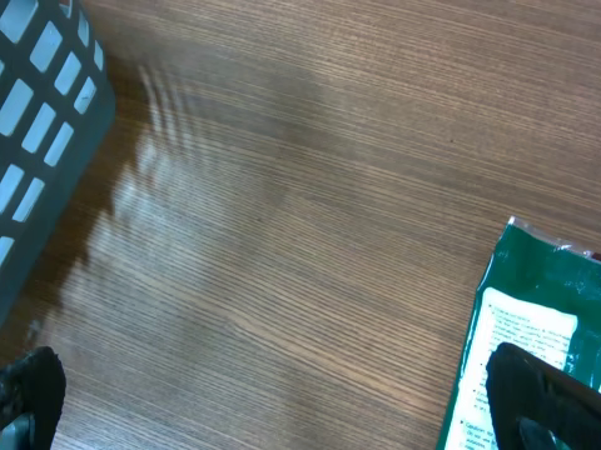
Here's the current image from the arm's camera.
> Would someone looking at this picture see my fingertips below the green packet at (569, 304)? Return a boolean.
True.
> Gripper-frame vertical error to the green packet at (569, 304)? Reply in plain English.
It's 0.072 meters down in the gripper's frame.
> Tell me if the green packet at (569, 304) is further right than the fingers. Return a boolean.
True
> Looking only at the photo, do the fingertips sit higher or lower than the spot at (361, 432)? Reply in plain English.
The fingertips are higher in the photo.
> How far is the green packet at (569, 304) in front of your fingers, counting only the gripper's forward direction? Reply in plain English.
0.121 meters forward.
